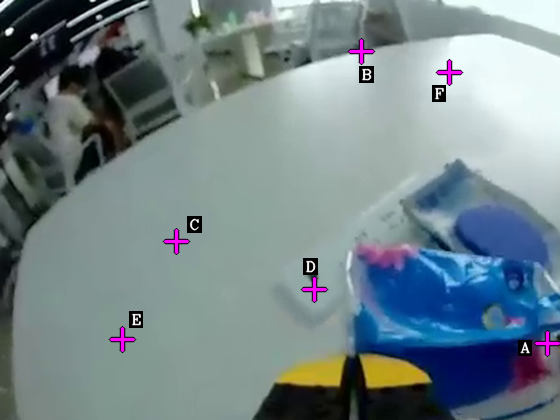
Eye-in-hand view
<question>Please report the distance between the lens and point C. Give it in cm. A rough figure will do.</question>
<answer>34 cm</answer>
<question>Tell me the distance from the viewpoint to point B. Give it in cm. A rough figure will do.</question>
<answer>84 cm</answer>
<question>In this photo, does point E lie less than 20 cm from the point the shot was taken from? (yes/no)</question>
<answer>No</answer>
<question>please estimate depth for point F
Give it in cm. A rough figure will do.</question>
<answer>60 cm</answer>
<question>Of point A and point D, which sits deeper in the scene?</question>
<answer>Point D</answer>
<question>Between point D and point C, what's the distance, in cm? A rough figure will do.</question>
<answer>19 cm</answer>
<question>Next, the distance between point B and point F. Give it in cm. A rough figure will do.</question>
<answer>33 cm</answer>
